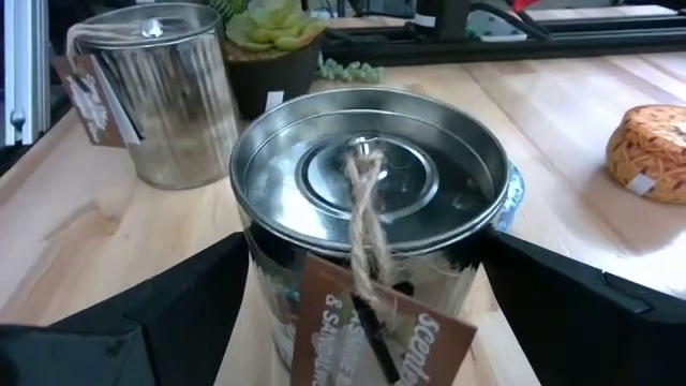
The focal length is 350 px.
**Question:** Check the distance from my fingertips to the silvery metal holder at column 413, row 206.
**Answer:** approx 23 millimeters

